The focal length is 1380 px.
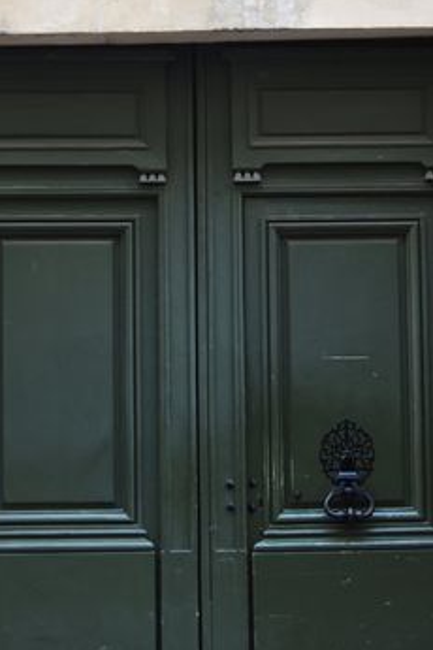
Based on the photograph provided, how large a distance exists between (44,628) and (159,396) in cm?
105

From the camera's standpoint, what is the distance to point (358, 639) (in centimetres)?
585

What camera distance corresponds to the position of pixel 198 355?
5.82 m

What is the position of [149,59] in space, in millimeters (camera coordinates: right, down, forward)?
(-285, -1130, 5831)

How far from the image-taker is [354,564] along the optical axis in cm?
584

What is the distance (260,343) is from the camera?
19.2ft

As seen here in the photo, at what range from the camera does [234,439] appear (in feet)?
19.1

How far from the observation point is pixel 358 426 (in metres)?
5.87

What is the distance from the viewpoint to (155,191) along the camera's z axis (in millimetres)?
5843

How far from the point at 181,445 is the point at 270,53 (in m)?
1.70

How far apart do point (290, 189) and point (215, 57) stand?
654 millimetres

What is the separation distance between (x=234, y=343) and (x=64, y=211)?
911mm

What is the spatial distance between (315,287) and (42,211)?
120cm

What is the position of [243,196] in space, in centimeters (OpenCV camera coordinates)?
(12, -54, 586)

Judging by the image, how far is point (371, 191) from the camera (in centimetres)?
586

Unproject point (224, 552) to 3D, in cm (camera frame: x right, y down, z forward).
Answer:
(3, 94, 583)

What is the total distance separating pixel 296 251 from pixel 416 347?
2.13 ft

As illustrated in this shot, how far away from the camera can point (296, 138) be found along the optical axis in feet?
19.2
